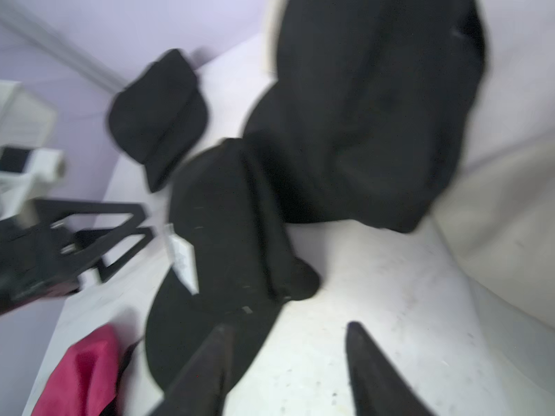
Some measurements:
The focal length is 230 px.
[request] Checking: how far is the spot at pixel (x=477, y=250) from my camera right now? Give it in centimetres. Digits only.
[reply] 13.2
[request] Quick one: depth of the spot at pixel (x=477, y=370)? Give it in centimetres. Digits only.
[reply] 12.6
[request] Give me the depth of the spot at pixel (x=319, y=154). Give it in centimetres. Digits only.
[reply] 13.0
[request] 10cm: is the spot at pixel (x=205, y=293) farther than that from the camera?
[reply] yes
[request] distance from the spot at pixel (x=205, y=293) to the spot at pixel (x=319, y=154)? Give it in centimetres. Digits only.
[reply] 15.1
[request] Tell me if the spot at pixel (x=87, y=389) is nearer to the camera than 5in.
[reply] no
